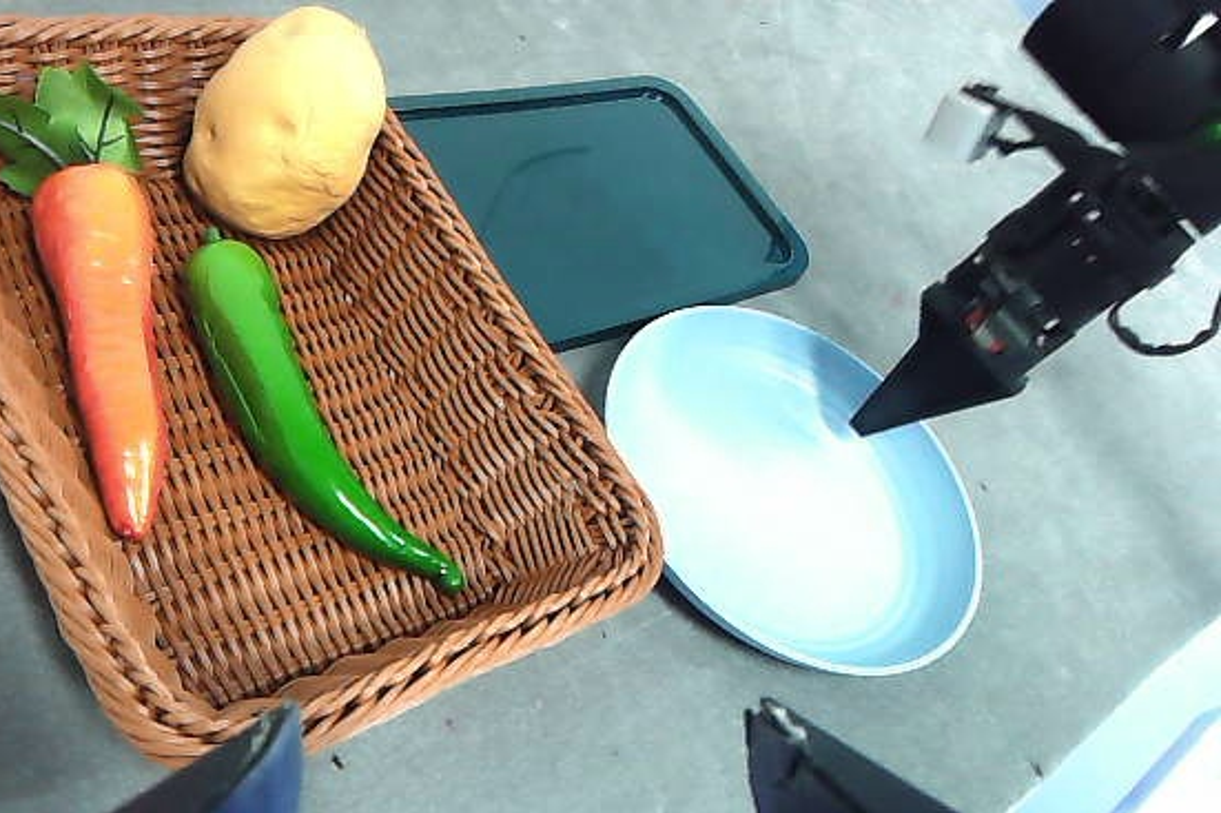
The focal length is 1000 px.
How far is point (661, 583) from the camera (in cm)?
42.8
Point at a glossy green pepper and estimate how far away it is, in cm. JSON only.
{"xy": [242, 331], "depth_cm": 35.7}
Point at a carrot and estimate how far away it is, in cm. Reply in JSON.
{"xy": [91, 209], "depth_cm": 34.6}
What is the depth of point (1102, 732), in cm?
48.8
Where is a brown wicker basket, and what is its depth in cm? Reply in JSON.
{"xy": [238, 610], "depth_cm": 33.7}
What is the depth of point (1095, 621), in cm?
52.7
